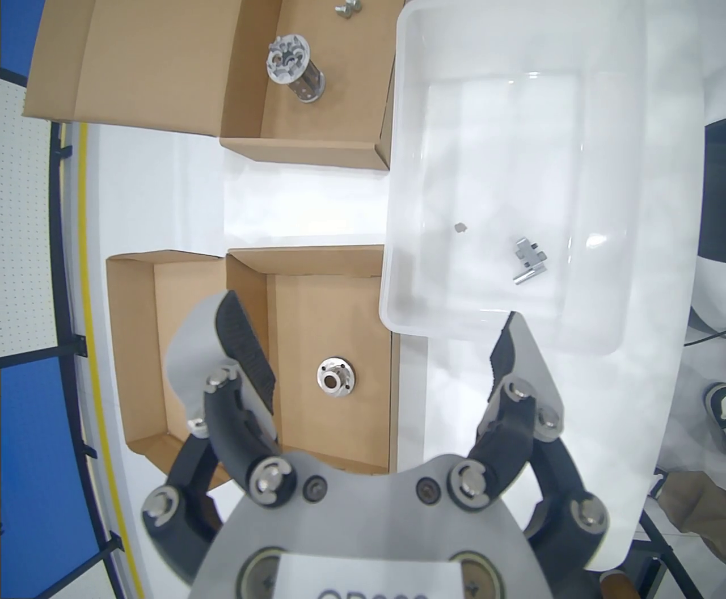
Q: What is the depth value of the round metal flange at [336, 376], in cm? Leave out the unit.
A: 35.7
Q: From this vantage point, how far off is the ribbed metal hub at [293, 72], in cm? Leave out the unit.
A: 29.5
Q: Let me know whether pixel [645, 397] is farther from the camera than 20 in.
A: No
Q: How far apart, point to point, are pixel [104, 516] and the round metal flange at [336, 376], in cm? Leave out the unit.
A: 234.2
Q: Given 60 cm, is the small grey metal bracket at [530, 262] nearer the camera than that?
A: Yes
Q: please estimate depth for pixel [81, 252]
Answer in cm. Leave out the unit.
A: 134.3
